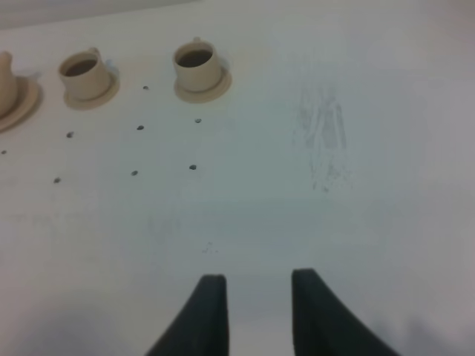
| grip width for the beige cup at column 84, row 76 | 5cm |
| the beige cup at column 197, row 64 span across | 5cm |
